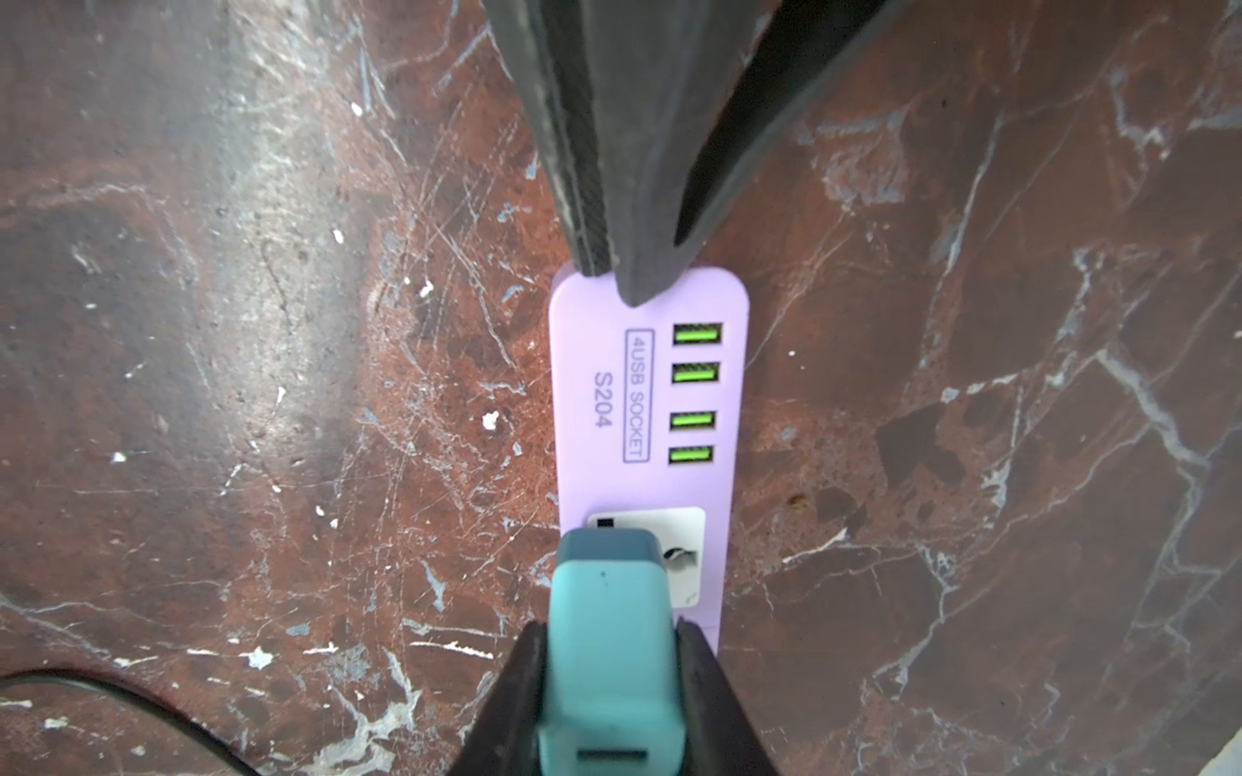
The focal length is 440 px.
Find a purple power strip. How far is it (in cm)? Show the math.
Pixel: (618, 397)
Edge pixels: (556, 446), (735, 459)
Apparent size = √((735 - 556)² + (459 - 446)²) = 179 px
Real size ≈ 4.7 cm
Distance = focal length × real size / apparent size = 440 × 4.7 / 179 = 11.6 cm
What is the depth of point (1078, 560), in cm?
18.5
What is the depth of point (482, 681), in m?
0.177
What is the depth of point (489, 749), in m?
0.062
